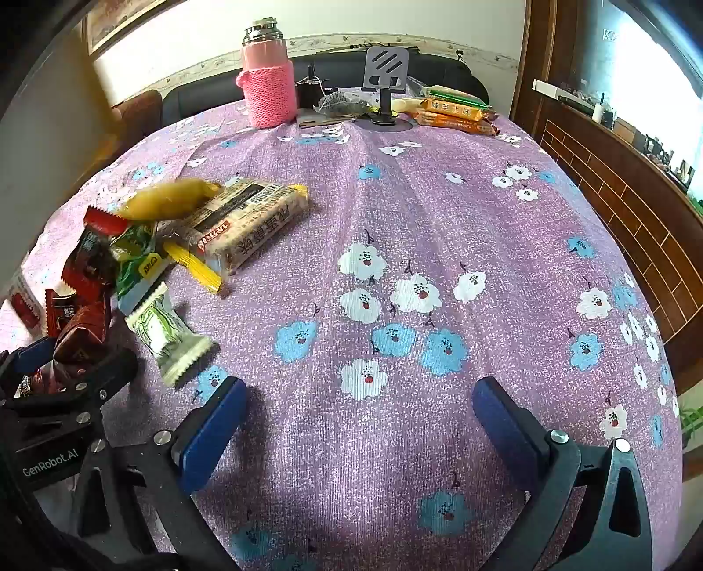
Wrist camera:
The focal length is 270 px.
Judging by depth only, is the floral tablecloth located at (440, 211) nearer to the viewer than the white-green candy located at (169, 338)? No
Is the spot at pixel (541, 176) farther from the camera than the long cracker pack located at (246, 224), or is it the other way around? The spot at pixel (541, 176)
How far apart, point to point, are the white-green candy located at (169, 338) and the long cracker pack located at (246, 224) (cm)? Approximately 8.2 cm
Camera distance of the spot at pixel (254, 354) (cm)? Approximately 12.1 cm
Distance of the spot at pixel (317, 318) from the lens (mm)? Approximately 131 mm
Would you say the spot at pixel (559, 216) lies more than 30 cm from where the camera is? No
